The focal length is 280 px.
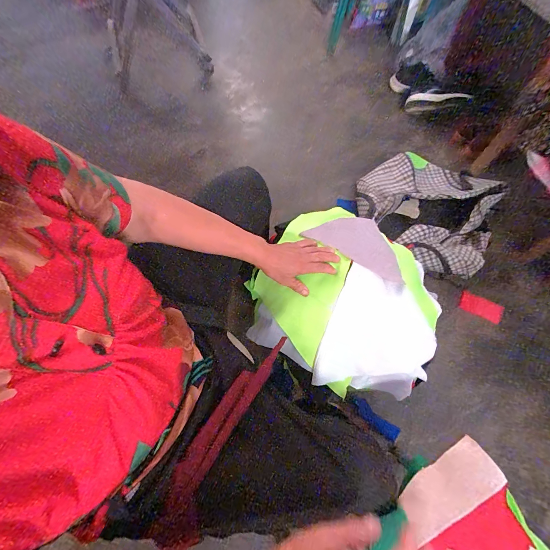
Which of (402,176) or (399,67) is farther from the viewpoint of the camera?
(399,67)

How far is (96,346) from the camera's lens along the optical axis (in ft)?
0.807

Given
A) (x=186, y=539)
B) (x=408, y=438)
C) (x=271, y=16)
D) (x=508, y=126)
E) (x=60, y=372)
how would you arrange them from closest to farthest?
1. (x=60, y=372)
2. (x=186, y=539)
3. (x=408, y=438)
4. (x=508, y=126)
5. (x=271, y=16)

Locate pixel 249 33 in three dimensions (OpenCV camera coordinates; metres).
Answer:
(-0.115, -1.086, 1.284)

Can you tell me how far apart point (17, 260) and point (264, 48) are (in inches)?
60.26

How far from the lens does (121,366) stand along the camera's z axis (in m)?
0.265

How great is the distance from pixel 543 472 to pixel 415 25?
187.0 cm

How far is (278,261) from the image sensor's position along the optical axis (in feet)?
1.780

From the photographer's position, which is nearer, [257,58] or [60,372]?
[60,372]

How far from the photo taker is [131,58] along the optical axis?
47.99 inches

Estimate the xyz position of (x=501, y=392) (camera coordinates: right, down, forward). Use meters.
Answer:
(0.663, 0.343, 0.833)

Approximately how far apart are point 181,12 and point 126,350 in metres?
1.588

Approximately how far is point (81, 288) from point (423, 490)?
481 millimetres

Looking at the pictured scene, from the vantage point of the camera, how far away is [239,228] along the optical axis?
51.0 centimetres

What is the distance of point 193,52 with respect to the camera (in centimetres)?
128.5

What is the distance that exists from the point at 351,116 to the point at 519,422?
4.485ft

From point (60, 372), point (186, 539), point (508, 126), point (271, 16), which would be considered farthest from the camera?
point (271, 16)

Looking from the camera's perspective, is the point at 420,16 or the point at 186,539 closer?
the point at 186,539

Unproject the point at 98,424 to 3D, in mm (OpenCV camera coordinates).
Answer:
(-146, 124, 236)

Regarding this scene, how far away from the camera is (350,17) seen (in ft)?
4.401

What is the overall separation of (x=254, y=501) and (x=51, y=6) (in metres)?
1.616

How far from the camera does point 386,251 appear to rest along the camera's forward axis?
1.949 feet

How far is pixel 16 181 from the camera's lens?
0.763 feet
